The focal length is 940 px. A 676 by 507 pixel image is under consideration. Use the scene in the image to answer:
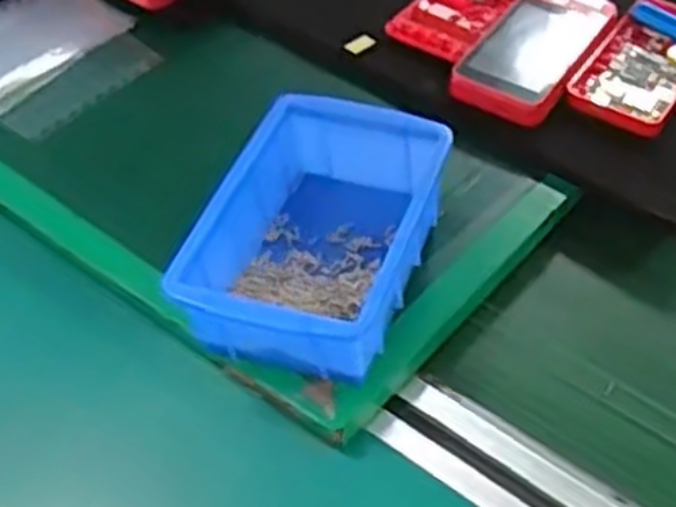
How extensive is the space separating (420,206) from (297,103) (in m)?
0.10

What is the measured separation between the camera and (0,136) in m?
0.61

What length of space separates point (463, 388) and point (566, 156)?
160 mm

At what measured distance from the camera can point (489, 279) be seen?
1.665 ft

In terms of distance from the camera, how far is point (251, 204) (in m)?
0.50

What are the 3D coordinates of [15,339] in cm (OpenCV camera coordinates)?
(-17.0, 4.8, 55.7)

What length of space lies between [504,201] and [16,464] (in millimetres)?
301

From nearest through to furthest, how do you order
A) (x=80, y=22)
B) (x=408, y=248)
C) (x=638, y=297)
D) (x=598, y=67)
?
(x=408, y=248), (x=638, y=297), (x=598, y=67), (x=80, y=22)

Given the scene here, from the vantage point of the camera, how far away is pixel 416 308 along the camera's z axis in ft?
1.61

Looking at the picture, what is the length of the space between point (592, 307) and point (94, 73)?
34.8cm

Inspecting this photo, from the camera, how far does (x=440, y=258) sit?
0.51 m

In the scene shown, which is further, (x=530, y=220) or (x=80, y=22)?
(x=80, y=22)

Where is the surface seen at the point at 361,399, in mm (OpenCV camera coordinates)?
(12, 71, 459)

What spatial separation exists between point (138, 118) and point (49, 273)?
0.11m

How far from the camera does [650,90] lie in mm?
569

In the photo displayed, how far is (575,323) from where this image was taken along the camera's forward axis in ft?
1.67

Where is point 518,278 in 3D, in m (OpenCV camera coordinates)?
(0.102, 0.014, 0.525)

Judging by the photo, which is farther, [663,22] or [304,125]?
[663,22]

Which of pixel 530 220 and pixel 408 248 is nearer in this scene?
pixel 408 248

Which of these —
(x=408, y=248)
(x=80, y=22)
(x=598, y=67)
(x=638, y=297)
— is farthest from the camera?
(x=80, y=22)

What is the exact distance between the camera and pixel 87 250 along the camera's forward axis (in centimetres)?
57.3

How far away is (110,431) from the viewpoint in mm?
556

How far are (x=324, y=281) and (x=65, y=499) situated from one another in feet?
0.62
